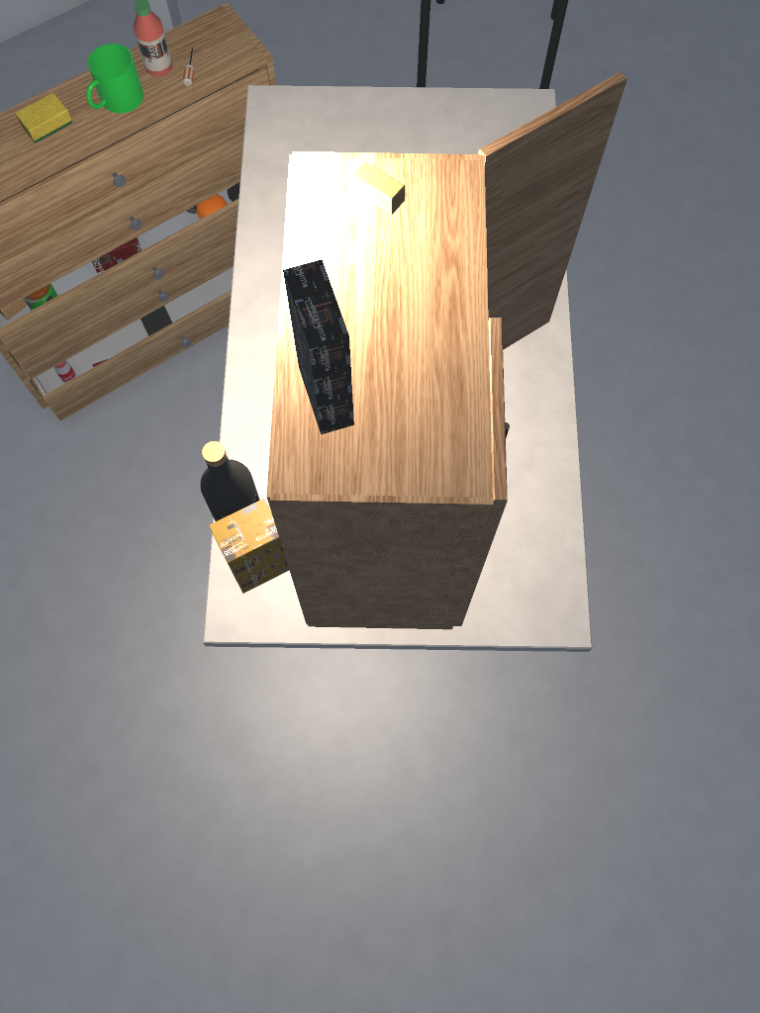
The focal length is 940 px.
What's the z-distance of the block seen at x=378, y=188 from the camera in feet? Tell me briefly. Roughly 3.4 feet.
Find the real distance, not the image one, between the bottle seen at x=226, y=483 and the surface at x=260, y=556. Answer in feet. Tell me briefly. Approximately 0.4 feet.
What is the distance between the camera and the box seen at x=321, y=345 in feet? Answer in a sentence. It's roughly 2.7 feet from the lens.
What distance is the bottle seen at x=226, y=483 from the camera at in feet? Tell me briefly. About 4.3 feet.
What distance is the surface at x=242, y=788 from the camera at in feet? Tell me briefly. Approximately 7.3 feet.
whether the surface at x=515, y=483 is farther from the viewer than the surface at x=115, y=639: nope
